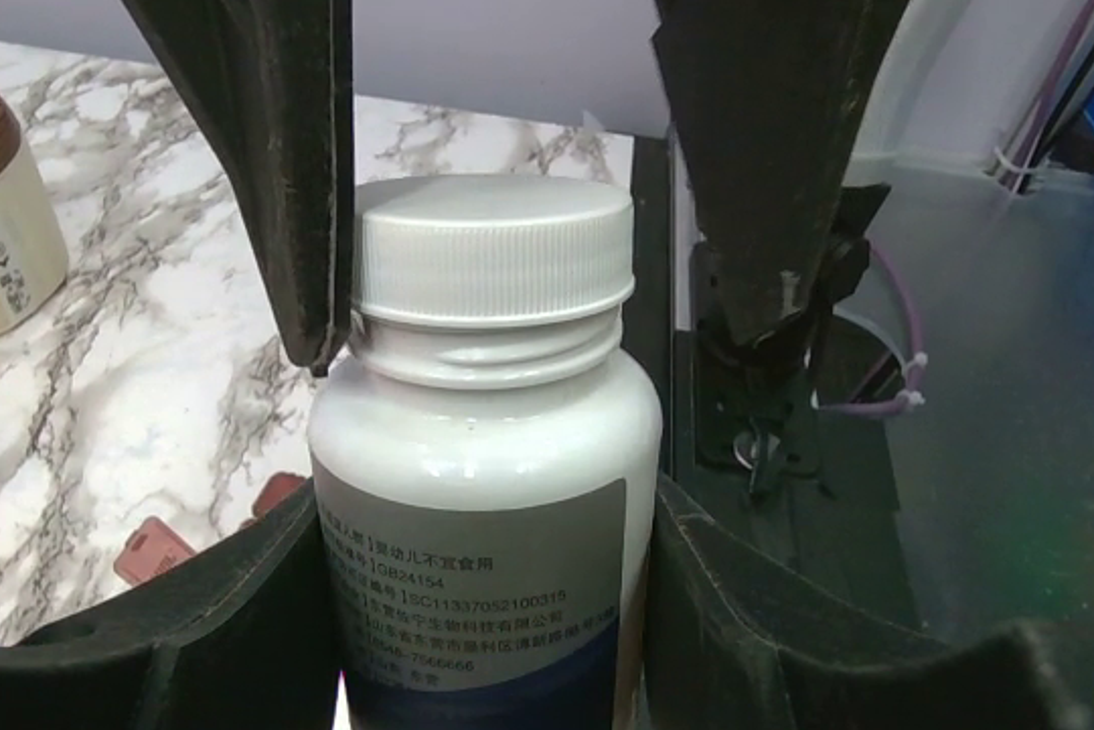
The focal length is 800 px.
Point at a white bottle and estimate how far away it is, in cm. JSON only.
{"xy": [487, 428], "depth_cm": 9.5}
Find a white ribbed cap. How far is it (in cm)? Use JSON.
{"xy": [458, 252], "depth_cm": 8.7}
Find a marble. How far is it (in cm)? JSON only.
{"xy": [144, 398], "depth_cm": 43.9}
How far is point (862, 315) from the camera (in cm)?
54.8
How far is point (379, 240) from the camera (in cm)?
9.0
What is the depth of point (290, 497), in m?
0.126
